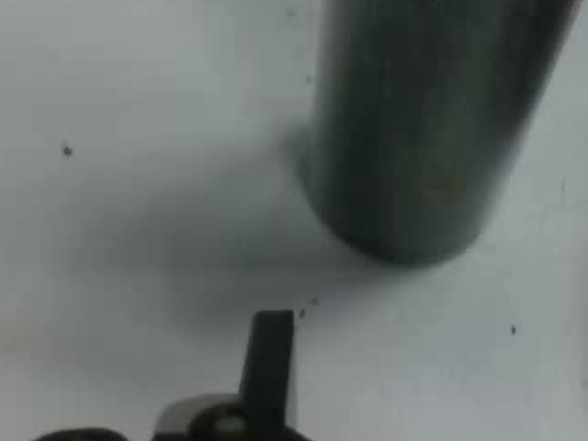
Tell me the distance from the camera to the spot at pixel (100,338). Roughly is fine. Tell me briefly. 0.33 metres.
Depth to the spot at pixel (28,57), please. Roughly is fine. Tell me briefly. Around 0.37 metres.
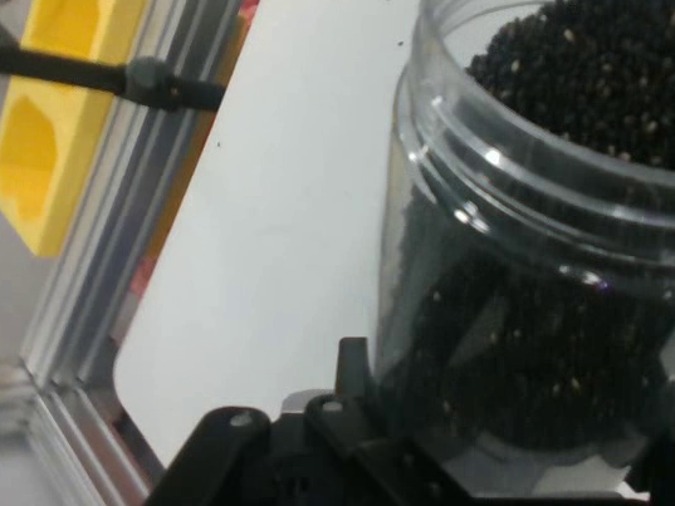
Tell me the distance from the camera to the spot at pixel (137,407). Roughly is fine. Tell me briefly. 0.63 metres.
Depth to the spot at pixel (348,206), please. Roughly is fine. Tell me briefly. Around 0.48 metres.
